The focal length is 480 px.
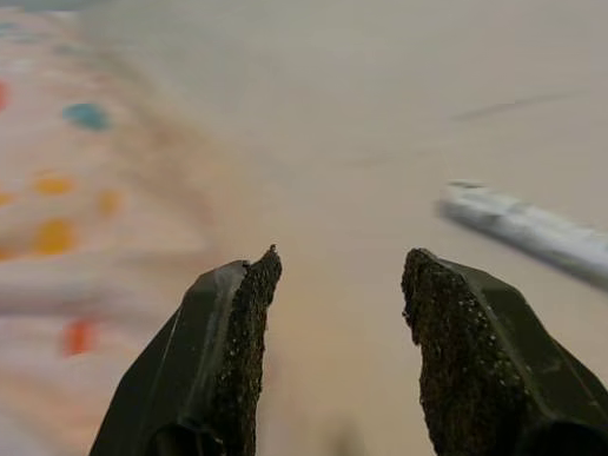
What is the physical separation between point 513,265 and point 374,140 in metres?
0.151

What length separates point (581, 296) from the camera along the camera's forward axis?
24.0cm

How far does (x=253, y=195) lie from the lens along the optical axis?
0.350 metres

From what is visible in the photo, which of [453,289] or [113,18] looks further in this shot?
[113,18]

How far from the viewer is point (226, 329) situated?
7.0 cm

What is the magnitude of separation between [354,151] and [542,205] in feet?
0.452

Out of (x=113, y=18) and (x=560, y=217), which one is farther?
(x=113, y=18)

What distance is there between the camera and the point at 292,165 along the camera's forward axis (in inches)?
14.51

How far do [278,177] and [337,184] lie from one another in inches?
1.87

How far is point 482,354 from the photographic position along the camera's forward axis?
7.0 cm

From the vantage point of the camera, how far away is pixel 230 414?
0.065 meters

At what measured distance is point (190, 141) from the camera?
421 mm

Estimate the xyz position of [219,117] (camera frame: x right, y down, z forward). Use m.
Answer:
(-0.079, -0.103, 0.443)

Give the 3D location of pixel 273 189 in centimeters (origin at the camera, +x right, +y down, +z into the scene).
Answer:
(-2.2, -2.9, 35.2)

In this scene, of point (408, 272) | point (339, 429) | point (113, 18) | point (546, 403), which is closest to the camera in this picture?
point (546, 403)

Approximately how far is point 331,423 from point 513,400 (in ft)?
0.566

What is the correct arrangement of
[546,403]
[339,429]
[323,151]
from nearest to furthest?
1. [546,403]
2. [339,429]
3. [323,151]

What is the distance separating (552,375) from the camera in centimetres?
6.3

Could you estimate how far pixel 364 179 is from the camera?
1.113ft

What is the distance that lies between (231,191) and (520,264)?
0.202 m

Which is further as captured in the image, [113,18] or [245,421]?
[113,18]

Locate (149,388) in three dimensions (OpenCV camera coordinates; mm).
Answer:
(-21, 22, 64)
